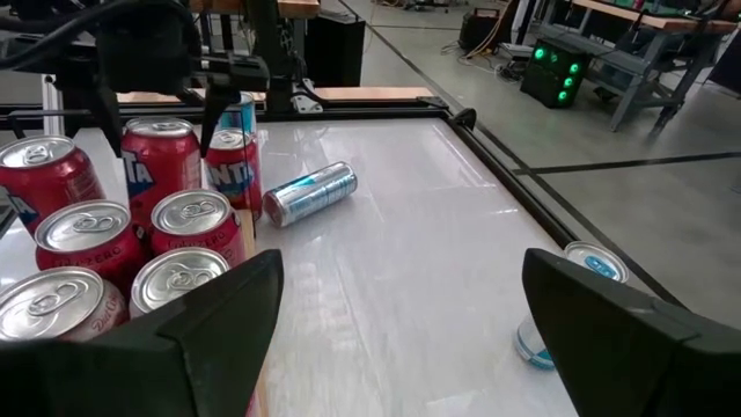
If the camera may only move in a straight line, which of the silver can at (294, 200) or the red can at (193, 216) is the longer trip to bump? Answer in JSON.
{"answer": "the silver can"}
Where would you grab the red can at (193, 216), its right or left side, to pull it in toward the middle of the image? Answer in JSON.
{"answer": "right"}
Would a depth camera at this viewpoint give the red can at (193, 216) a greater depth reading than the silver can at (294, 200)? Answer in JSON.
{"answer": "no"}
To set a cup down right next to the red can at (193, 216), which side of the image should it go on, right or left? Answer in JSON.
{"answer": "left"}
